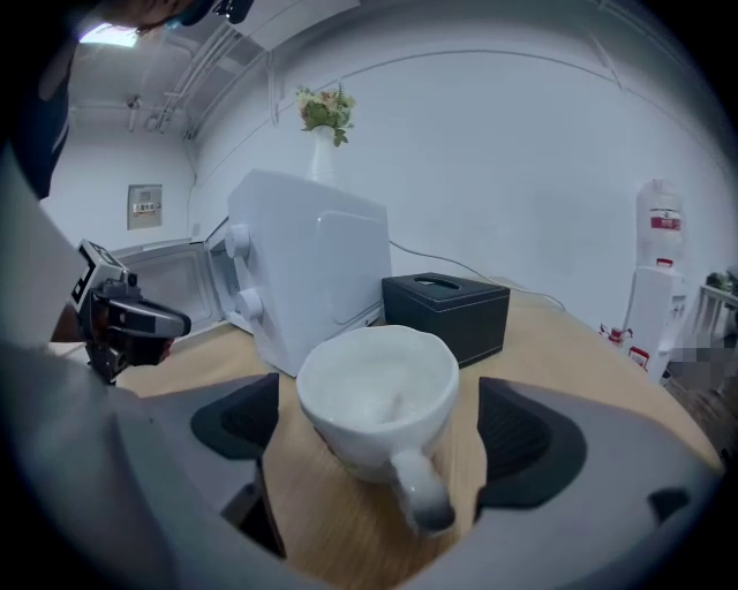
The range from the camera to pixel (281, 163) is 32.7 inches.
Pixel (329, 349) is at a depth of 5.0 inches.
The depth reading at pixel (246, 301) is 6.7 inches.
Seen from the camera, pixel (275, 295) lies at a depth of 6.7 inches.
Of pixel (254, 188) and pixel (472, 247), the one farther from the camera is pixel (472, 247).
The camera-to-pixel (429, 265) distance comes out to 33.3 inches.
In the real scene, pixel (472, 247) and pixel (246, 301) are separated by 35.1 inches, point to point.
